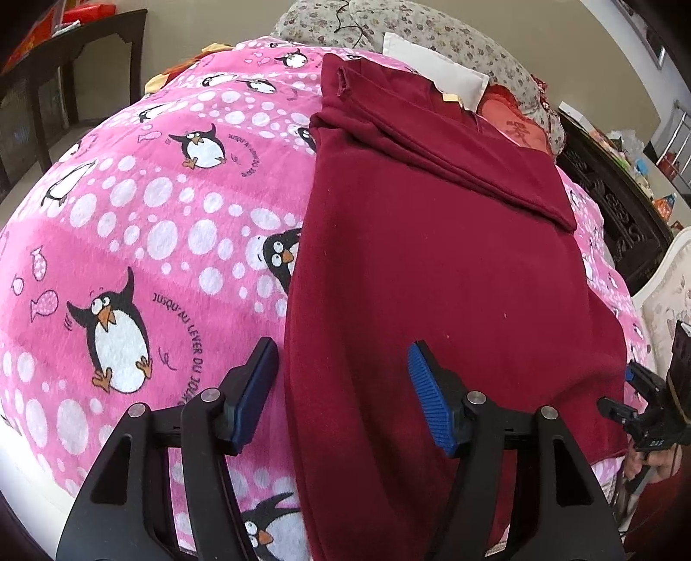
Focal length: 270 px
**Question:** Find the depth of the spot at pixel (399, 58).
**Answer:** Roughly 0.645 metres.

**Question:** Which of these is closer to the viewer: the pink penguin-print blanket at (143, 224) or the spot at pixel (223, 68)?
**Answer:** That's the pink penguin-print blanket at (143, 224).

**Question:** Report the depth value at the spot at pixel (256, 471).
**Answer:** It's roughly 0.088 metres from the lens.

